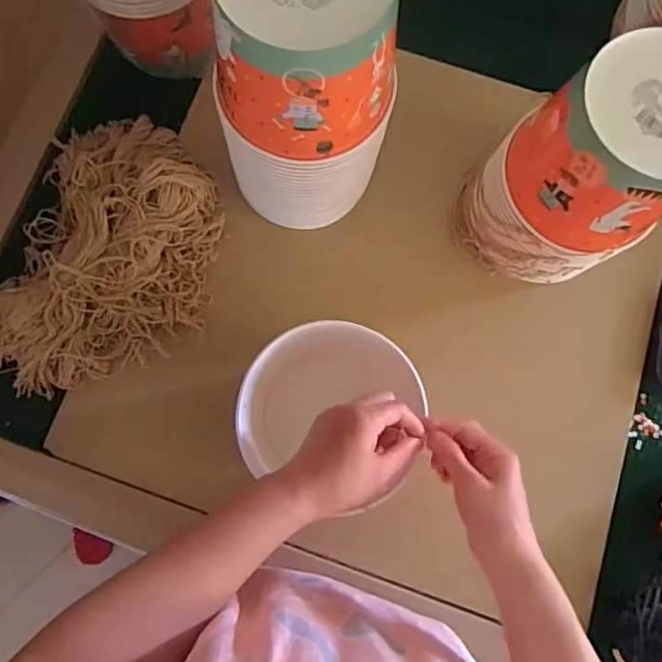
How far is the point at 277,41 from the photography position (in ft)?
1.19

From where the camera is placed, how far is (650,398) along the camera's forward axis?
2.191 ft

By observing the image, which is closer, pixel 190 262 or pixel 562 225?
pixel 562 225

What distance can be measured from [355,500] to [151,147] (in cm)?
43.1

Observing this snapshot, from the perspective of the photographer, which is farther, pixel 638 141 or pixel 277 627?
pixel 638 141

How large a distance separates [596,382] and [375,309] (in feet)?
1.17

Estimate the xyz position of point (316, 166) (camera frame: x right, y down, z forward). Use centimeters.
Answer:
(-1.3, -15.0, 50.8)

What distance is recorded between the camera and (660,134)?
44.4 centimetres

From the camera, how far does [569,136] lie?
45.6 centimetres

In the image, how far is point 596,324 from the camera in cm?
66.3

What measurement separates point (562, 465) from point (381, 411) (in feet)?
1.02

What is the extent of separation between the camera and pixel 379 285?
909 mm

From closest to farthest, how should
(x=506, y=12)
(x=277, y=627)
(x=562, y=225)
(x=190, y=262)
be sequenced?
(x=277, y=627), (x=562, y=225), (x=190, y=262), (x=506, y=12)

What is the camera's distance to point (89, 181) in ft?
1.94

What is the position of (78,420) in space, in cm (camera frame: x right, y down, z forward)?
(-27.7, 9.7, 62.1)

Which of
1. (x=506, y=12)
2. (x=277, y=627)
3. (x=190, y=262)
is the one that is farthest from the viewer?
(x=506, y=12)

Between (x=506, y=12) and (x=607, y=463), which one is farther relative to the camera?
(x=506, y=12)

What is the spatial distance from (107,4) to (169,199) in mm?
202

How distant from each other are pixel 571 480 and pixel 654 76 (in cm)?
41.9

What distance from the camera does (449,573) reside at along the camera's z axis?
670 mm

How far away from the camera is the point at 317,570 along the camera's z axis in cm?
58.2

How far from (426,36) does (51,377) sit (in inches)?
26.52

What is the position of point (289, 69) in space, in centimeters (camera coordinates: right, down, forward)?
(-2.8, -18.0, 38.0)
